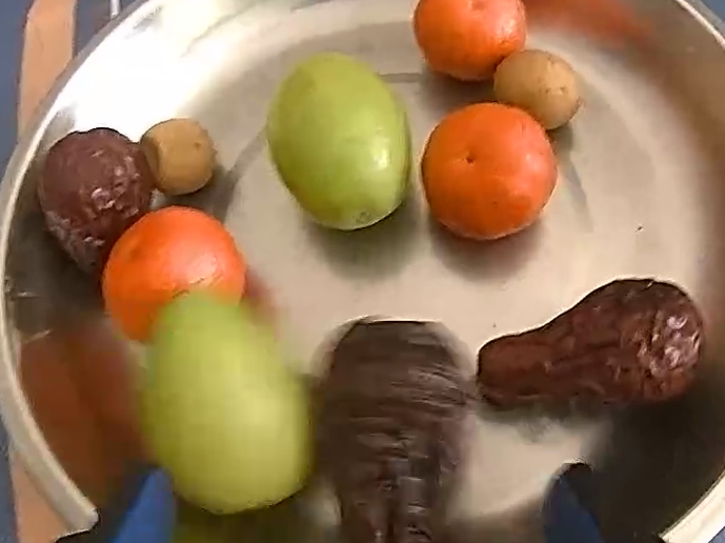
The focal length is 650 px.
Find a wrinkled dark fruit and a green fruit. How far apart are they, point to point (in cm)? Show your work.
Wrinkled dark fruit: pixel (396, 387), depth ≈ 13.5 cm
Green fruit: pixel (337, 131), depth ≈ 16.0 cm
Difference in the image plane ≈ 6.3 cm
Depth difference = 16.0 - 13.5 = 2.5 cm
Total distance = √(difference in the image plane² + depth difference²) = √(6.3² + 2.5²) = 6.8 cm
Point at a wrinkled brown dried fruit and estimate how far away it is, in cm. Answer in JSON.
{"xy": [92, 178], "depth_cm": 16.7}
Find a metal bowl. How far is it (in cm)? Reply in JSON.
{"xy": [687, 178], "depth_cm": 17.1}
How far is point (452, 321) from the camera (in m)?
0.17
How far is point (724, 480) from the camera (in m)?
0.11
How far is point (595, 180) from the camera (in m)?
0.18
